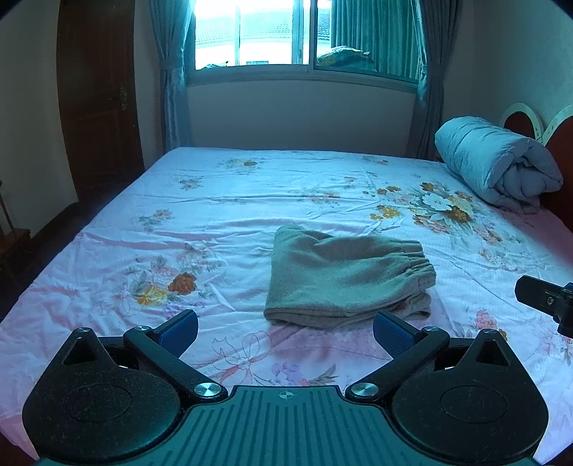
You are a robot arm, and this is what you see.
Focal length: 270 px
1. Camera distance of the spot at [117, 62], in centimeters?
129.4 centimeters
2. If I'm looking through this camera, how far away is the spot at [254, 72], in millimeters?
1476 millimeters
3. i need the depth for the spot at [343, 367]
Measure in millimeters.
366 millimeters
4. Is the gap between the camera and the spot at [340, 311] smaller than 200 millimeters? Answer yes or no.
No
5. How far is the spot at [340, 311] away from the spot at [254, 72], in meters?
1.674 meters
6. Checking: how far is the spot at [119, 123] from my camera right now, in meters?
1.567 meters
